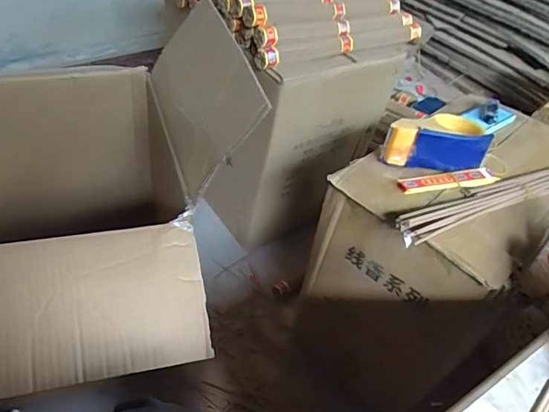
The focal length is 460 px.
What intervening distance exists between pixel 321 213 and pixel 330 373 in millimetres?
321

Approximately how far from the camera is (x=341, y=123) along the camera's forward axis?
0.923m

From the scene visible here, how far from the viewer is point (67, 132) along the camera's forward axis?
2.628 feet

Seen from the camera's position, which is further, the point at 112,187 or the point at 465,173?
the point at 112,187

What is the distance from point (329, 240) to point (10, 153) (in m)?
0.586

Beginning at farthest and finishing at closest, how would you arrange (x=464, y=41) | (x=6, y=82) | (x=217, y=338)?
(x=464, y=41), (x=217, y=338), (x=6, y=82)

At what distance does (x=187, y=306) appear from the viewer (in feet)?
1.628

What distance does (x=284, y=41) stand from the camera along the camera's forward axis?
77.2cm

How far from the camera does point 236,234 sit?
1.071 metres

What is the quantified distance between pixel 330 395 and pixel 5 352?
57.3cm

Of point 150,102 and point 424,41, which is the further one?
point 424,41

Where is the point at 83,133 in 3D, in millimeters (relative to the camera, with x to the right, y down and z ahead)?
(-348, -131, 815)

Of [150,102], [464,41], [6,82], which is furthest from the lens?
[464,41]

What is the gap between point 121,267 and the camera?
483mm

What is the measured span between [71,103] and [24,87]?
0.243 ft

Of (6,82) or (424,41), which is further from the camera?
(424,41)

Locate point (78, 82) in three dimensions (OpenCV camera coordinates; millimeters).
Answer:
(-314, -198, 723)

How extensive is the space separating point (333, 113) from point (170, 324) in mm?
565

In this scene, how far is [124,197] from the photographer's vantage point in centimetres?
92.8

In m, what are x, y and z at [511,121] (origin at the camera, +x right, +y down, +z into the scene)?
(0.395, -0.140, 0.806)

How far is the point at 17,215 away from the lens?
899 millimetres

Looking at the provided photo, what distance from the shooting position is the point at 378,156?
705 mm

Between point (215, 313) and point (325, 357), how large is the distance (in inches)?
9.27
